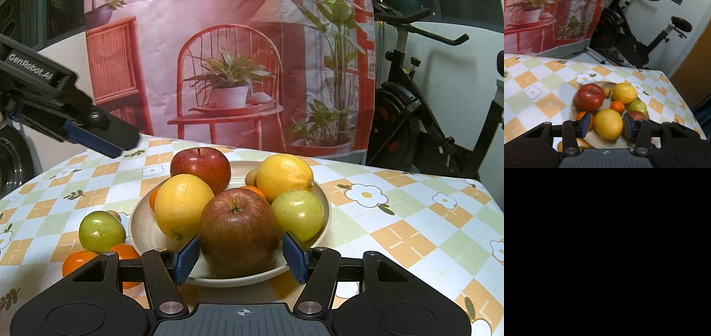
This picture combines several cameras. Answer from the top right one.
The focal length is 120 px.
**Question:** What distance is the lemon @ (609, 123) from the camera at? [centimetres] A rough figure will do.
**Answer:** ~21 cm.

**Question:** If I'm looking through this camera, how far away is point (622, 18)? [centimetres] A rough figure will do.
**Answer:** ~108 cm.

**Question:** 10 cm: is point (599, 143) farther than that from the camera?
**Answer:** Yep.

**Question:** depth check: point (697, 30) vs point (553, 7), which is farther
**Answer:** Point (697, 30).

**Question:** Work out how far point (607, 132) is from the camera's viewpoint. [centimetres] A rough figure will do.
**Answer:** ~21 cm.

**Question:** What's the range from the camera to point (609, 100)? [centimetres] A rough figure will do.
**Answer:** ~31 cm.

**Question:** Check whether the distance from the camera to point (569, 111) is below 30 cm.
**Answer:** Yep.

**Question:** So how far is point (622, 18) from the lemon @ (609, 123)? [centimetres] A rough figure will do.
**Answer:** ~115 cm.

